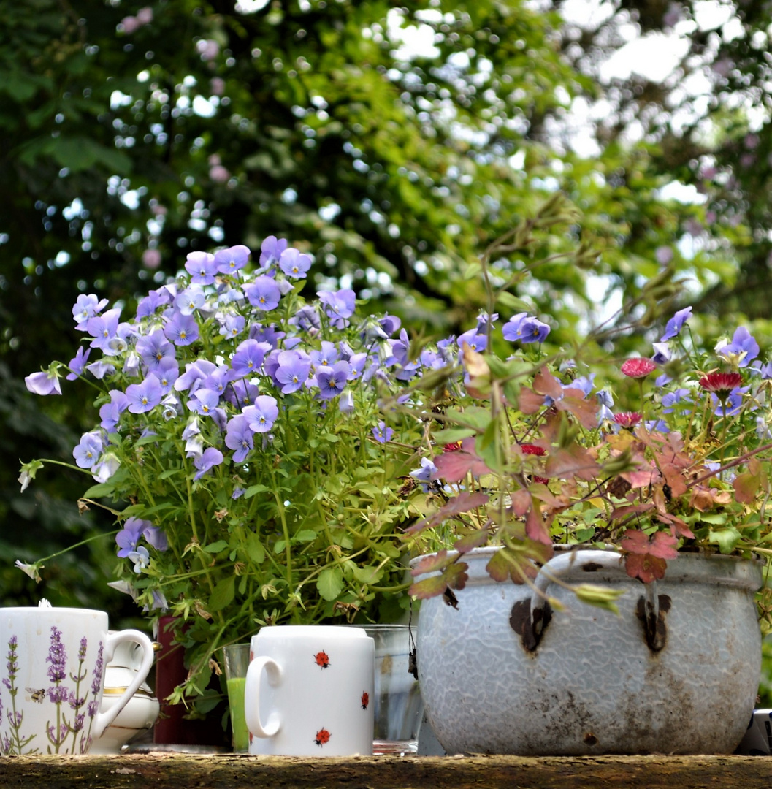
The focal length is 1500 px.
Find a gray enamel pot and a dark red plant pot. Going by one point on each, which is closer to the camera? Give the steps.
Gray enamel pot: pixel (594, 659), depth ≈ 101.5 cm
Dark red plant pot: pixel (175, 712), depth ≈ 126.5 cm
Compare the depths: 101.5 < 126.5
Closer: gray enamel pot
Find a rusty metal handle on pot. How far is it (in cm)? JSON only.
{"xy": [562, 566], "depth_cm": 102.5}
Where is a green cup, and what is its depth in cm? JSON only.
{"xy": [237, 692], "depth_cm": 113.9}
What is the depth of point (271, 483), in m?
1.213
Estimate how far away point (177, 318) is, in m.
1.278
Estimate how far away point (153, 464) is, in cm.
128.7
